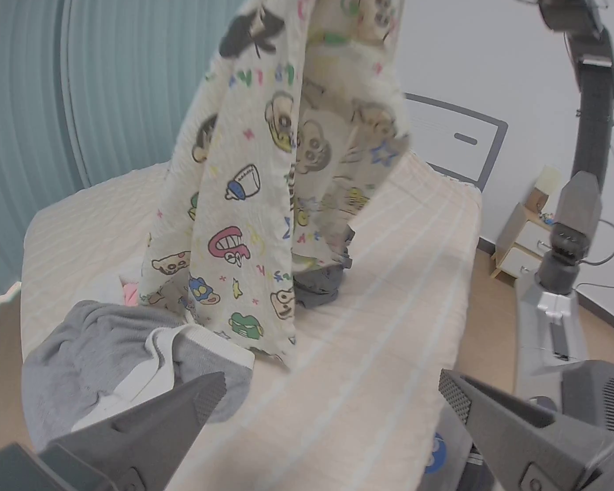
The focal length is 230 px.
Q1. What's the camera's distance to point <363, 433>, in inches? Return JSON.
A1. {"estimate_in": 8.9}

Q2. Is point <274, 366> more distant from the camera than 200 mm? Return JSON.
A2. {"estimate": true}

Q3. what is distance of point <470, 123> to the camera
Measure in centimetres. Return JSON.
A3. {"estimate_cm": 110.0}

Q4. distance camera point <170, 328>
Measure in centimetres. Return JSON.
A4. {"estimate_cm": 25.0}

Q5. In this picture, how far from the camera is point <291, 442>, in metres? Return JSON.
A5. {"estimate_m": 0.219}

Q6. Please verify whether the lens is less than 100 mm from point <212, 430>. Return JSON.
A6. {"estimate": false}

